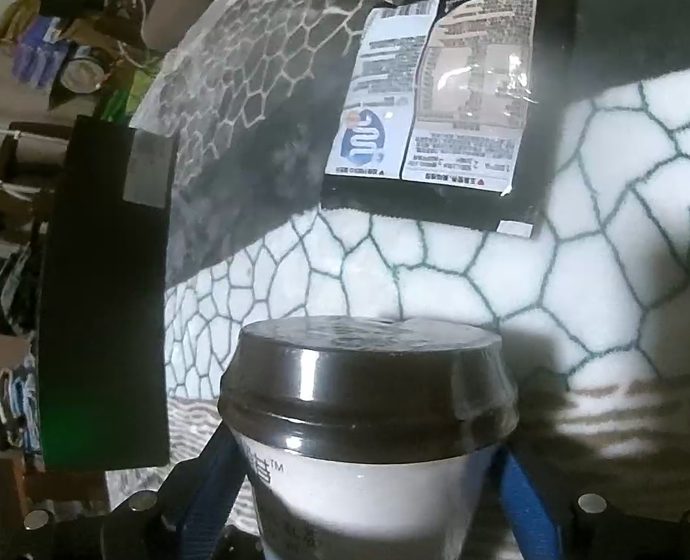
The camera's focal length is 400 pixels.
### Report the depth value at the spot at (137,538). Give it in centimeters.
5.9

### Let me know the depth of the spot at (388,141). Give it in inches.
6.2

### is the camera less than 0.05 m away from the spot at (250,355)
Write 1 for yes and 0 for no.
0

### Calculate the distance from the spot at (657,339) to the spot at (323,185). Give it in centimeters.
16.2

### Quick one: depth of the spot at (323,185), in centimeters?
19.8

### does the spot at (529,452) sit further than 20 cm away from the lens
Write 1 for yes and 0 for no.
0

